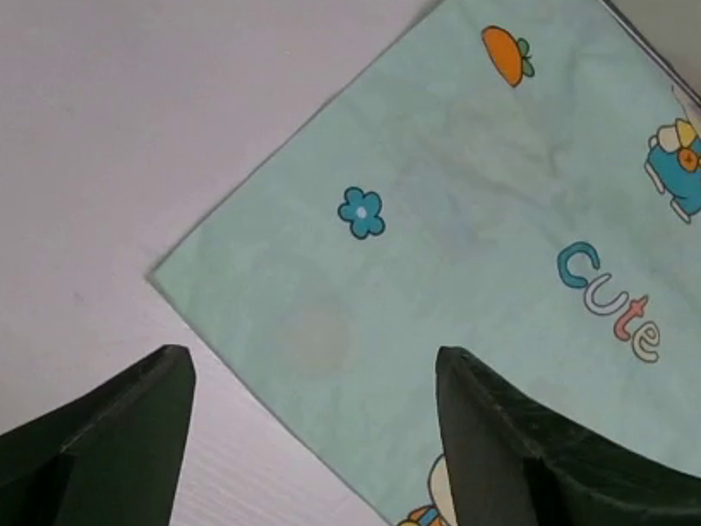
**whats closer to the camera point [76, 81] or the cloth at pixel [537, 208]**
point [76, 81]

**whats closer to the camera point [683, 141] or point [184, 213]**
point [184, 213]

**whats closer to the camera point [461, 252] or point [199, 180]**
point [199, 180]

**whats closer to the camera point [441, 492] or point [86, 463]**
point [86, 463]

